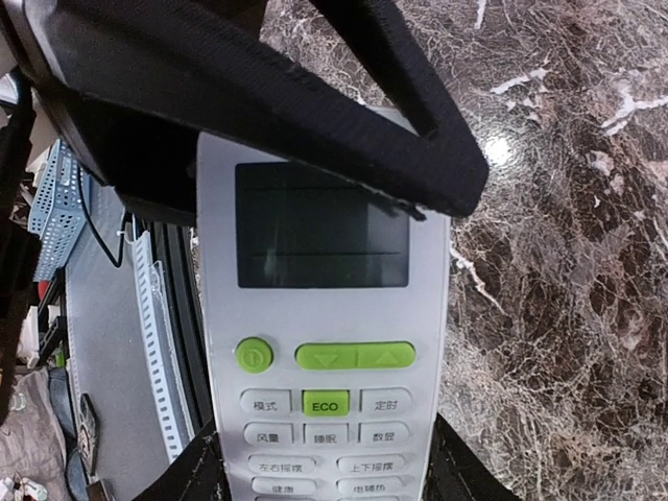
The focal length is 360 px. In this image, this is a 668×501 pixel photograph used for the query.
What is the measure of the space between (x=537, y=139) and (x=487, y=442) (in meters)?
0.170

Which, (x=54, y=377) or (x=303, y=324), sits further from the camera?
(x=54, y=377)

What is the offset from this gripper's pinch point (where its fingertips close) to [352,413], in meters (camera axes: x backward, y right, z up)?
(0.017, 0.006, 0.015)

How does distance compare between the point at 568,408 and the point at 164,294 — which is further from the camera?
the point at 164,294

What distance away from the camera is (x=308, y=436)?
3.05 inches

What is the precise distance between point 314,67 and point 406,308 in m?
0.268

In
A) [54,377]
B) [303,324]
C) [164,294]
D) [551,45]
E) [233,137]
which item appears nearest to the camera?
[233,137]

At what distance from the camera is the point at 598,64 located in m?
0.148

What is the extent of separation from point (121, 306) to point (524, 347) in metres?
0.468

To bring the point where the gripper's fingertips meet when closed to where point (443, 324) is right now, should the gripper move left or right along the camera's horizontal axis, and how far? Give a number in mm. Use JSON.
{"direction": "right", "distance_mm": 26}

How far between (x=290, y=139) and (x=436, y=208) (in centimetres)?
3.1

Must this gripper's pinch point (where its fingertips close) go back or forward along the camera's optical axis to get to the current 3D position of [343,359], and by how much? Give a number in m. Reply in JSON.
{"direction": "back", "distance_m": 0.019}

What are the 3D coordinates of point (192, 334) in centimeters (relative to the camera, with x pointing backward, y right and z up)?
(-32.4, -12.7, -8.0)

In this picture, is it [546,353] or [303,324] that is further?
[546,353]

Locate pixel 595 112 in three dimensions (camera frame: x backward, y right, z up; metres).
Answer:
(-0.150, 0.152, 0.078)

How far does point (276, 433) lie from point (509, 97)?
0.210m

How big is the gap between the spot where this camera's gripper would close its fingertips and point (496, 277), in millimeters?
130

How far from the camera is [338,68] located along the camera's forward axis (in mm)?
264

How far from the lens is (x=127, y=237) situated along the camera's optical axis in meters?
0.443

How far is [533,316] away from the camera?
0.531 feet

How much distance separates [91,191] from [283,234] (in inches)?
27.51

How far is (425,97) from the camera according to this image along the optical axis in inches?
2.55

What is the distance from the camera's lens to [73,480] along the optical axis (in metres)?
0.576

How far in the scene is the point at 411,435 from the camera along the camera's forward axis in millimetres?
78

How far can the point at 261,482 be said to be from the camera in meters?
0.080

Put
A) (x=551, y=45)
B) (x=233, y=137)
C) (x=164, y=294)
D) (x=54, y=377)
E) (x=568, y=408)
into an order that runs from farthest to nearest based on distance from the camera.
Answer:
1. (x=54, y=377)
2. (x=164, y=294)
3. (x=551, y=45)
4. (x=568, y=408)
5. (x=233, y=137)

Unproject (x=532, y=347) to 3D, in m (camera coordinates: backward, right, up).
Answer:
(-0.160, 0.108, -0.049)
